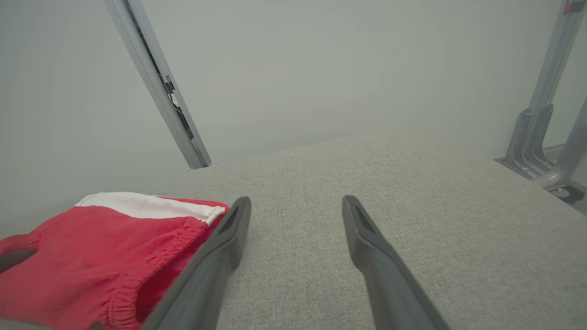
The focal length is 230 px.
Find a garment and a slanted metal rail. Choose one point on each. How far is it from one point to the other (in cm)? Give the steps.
Garment: at (91, 256), depth ≈ 20.2 cm
Slanted metal rail: at (156, 82), depth ≈ 56.2 cm
Difference across the image ≈ 33.4 cm
Depth difference = 56.2 - 20.2 = 36.0 cm
Total distance = sqrt(difference across the image^2 + depth difference^2) = sqrt(33.4^2 + 36.0^2) = 49.1 cm
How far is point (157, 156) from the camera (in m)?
0.660
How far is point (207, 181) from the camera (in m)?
0.338
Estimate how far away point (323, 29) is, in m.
0.520
